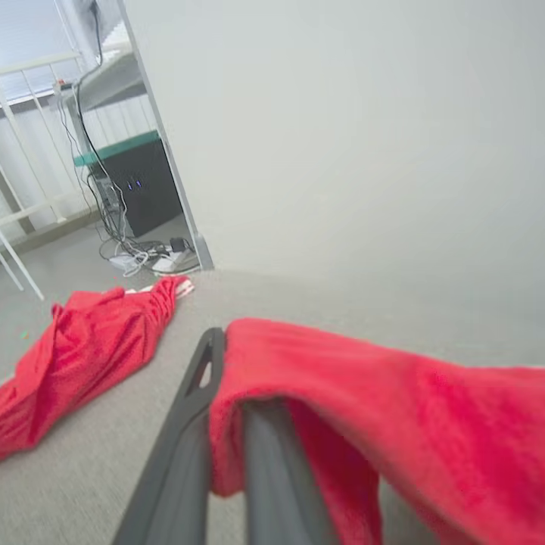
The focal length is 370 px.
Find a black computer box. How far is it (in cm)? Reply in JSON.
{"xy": [136, 167], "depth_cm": 205.9}
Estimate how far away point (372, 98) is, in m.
0.557
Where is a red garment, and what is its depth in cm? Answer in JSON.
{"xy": [92, 349], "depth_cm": 33.3}
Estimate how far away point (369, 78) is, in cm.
54.6
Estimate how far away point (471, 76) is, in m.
0.453
